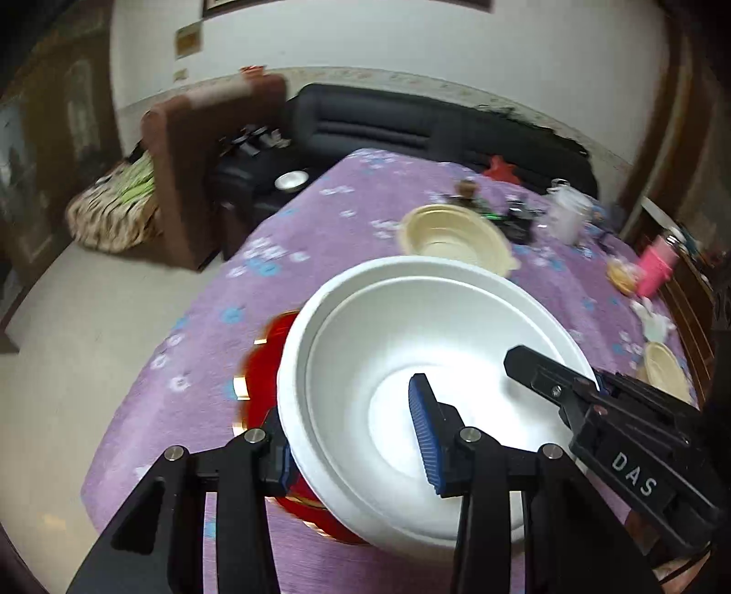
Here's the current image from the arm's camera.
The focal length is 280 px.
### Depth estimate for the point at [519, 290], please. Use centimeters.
Roughly 14.9 centimeters from the viewpoint.

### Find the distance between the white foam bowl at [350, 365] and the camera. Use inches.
5.3 inches.

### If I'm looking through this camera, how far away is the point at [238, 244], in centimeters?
132.3 centimeters, roughly.

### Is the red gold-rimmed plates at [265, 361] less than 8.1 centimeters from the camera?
no

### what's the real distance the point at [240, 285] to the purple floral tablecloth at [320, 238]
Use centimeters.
They're about 13.0 centimeters apart.

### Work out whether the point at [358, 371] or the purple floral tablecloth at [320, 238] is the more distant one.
The purple floral tablecloth at [320, 238] sits farther back.

